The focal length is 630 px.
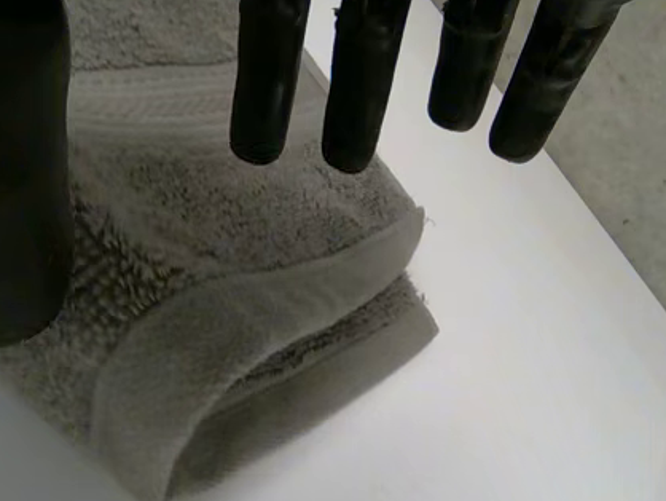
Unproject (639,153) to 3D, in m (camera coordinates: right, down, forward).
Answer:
(0.268, -0.084, 0.582)

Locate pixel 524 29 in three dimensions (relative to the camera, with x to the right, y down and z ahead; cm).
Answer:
(17.7, -20.5, 61.6)

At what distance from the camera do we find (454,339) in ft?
1.298

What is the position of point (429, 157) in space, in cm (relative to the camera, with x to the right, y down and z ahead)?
(7.1, -6.9, 48.3)

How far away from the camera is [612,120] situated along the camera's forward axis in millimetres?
589

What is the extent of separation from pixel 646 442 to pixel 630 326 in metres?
0.107

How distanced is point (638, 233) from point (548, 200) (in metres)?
0.099

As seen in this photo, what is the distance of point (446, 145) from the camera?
0.506 m

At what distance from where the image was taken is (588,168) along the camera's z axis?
0.605 meters

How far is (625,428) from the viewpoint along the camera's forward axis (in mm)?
449

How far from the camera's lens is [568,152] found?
61.2 cm

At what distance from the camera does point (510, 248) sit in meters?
0.486

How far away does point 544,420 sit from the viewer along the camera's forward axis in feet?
1.330

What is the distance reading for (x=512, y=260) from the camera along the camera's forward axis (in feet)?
1.566

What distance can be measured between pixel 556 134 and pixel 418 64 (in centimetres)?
15.9

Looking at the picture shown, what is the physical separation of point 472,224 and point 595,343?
0.427 feet
